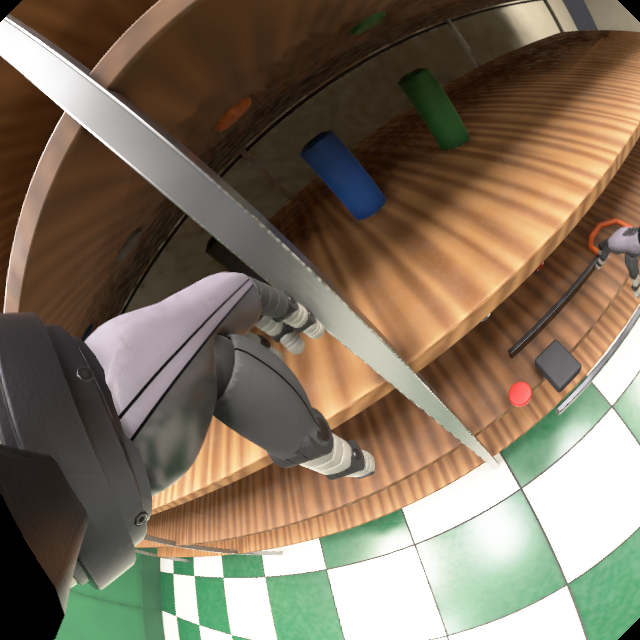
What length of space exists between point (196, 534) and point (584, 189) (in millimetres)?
1671

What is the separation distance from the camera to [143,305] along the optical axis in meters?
1.97

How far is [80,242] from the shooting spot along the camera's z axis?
8.90 inches

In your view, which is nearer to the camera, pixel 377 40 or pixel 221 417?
pixel 221 417

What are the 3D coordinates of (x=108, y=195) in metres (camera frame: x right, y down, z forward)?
(-0.256, -0.150, 0.220)

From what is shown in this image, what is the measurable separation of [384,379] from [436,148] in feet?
2.03

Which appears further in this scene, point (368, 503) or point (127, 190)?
point (368, 503)

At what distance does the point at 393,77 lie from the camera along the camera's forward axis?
4.273 ft

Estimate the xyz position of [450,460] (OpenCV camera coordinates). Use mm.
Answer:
(502, 540, 828)

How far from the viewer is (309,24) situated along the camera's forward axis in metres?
0.20

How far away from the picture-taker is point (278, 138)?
149.0 centimetres

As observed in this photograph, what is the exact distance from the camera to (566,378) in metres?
0.37

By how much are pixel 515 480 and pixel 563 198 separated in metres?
1.25

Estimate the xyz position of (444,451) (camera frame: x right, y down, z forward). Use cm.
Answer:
(29.6, 31.2, 52.4)

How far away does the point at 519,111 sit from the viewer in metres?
0.38

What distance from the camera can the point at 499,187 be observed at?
0.32 metres

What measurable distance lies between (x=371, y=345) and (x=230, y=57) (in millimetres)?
355

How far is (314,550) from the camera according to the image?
1.23 meters

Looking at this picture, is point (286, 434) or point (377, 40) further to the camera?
point (377, 40)

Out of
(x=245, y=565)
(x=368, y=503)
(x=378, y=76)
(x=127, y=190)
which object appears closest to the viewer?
(x=127, y=190)

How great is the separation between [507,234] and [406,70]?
206.4cm

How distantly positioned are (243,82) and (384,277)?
15.47 inches

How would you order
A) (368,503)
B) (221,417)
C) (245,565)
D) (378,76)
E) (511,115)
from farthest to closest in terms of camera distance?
(245,565) → (378,76) → (368,503) → (511,115) → (221,417)
